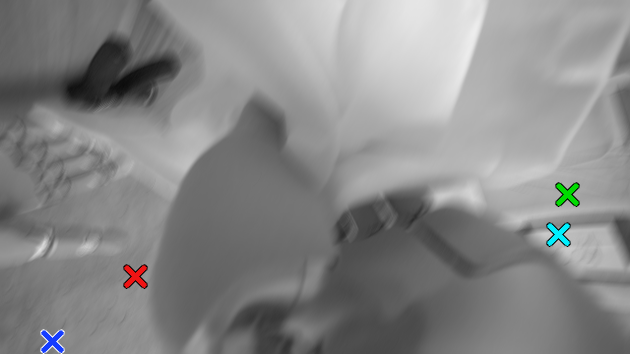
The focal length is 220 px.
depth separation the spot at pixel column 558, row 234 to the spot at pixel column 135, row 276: 0.326 m
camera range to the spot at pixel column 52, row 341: 0.540 m
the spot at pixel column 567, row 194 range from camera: 0.320 m
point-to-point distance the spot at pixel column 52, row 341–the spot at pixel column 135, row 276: 0.189 m
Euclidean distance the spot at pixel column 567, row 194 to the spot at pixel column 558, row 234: 0.062 m
